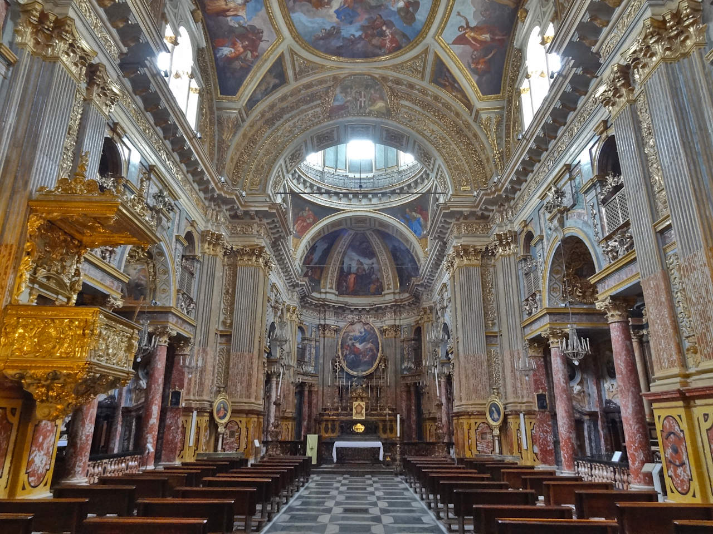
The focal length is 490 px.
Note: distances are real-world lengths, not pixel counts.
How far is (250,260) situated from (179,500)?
1287 centimetres

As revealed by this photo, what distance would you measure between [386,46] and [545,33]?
247 inches

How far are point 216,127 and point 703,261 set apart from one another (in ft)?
51.0

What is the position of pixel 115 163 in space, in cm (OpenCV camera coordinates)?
(-533, -228, 1091)

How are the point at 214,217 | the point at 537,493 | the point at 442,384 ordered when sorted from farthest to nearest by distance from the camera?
the point at 442,384
the point at 214,217
the point at 537,493

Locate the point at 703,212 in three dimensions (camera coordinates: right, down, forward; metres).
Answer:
(5.00, -0.78, 7.12)

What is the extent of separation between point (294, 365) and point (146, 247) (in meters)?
19.7

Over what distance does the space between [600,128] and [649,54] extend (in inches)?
93.1

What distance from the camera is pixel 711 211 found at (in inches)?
279

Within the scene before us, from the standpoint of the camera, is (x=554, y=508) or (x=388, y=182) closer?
(x=554, y=508)

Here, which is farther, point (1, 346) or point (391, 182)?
point (391, 182)

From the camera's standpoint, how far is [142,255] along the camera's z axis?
1156 centimetres

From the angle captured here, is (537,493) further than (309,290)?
No

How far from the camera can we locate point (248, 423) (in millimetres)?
16891

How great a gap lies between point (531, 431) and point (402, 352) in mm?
16863

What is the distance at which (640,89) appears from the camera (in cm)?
860

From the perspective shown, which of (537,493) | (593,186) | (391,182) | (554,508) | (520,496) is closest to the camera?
(554,508)

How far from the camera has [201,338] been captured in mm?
15914

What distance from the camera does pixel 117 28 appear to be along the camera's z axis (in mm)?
9625

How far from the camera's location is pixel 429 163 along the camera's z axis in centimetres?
2173

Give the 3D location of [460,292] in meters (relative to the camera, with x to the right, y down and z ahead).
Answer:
(3.83, 0.95, 18.11)

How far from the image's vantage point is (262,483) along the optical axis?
866 centimetres

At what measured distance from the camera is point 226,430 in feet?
54.3
